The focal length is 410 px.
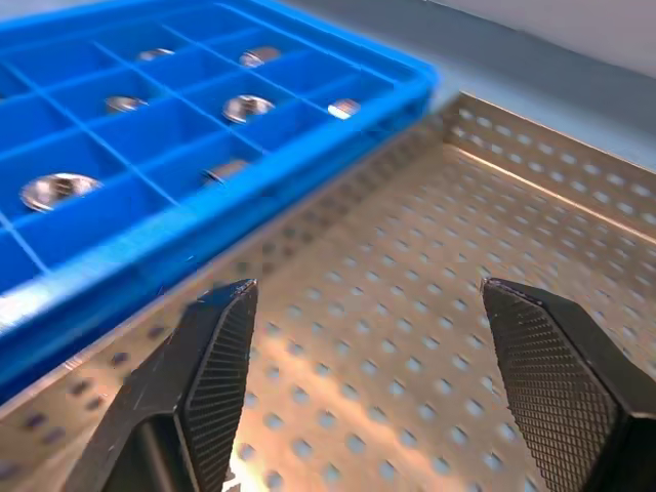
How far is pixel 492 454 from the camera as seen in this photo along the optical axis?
167 millimetres

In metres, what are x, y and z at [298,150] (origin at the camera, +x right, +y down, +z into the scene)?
(-0.011, -0.052, 0.220)

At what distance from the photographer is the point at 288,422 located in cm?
16.9

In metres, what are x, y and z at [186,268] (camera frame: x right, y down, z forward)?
(-0.061, 0.010, 0.186)

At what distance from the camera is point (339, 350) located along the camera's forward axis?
0.641ft

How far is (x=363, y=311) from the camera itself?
0.21 metres

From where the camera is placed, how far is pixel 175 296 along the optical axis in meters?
0.15

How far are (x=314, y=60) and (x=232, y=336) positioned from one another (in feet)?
0.96

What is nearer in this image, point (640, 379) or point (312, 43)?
point (640, 379)

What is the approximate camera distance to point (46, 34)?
29.8 centimetres

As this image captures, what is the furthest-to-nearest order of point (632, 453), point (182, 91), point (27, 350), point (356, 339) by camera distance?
point (182, 91), point (356, 339), point (27, 350), point (632, 453)

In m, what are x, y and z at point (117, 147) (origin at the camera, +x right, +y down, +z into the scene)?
(-0.126, -0.062, 0.252)

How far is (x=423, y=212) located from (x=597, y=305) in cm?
11.4

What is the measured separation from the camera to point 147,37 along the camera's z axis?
348 millimetres

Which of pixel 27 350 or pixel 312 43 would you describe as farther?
pixel 312 43

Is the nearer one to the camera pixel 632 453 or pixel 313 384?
pixel 632 453

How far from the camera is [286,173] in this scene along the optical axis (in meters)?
0.21

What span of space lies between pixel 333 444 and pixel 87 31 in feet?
1.15

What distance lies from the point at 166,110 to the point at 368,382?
20.9cm

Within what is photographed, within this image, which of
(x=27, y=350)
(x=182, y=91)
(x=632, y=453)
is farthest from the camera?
(x=182, y=91)

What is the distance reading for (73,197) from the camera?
21.7 centimetres

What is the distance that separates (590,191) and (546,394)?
255mm

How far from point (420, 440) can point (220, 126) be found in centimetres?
20.2
